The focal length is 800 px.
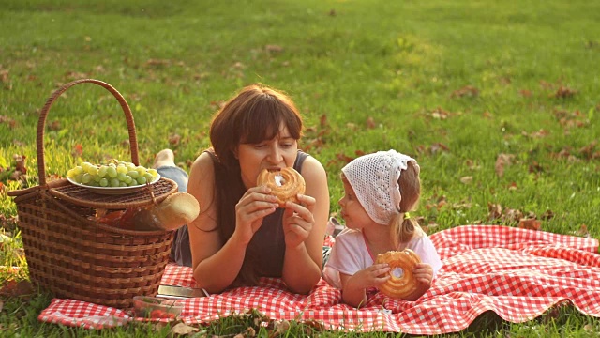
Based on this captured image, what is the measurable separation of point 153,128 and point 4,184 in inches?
89.5

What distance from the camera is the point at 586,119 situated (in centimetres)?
830

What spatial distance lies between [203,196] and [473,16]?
13648mm

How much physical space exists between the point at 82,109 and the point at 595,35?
9.47 meters

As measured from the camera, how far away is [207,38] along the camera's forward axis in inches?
519

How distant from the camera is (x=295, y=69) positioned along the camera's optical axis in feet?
36.2

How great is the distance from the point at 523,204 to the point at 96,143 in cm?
348

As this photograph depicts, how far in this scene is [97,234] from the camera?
138 inches

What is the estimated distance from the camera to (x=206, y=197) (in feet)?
13.1

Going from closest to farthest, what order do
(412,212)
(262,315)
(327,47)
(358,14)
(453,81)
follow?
1. (262,315)
2. (412,212)
3. (453,81)
4. (327,47)
5. (358,14)

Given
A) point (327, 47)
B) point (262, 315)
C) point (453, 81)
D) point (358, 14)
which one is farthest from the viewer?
point (358, 14)

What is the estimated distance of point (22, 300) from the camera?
3680 mm

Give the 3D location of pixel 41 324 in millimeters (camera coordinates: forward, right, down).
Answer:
(3428, -1107, 665)

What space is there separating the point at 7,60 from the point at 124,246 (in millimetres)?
7556

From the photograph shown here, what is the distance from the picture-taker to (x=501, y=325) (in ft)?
11.9

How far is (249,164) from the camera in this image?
378 centimetres

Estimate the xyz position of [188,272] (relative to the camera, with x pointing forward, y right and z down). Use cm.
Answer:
(442, -61, 57)

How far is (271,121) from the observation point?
368 cm

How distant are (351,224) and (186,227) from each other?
131 cm

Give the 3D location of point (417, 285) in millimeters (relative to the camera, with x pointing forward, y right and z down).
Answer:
(3814, 561, 557)

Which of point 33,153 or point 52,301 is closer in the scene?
point 52,301

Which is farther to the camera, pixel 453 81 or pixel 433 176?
pixel 453 81

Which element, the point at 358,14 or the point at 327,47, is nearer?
the point at 327,47
